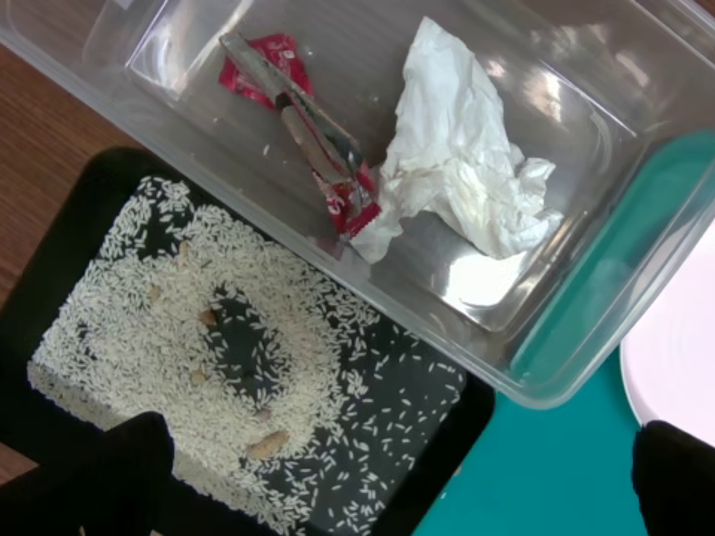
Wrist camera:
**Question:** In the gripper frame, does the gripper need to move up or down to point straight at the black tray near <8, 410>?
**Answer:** Down.

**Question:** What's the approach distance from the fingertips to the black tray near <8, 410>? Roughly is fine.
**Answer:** 16 centimetres.

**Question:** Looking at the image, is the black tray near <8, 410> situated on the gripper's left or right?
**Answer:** Left.

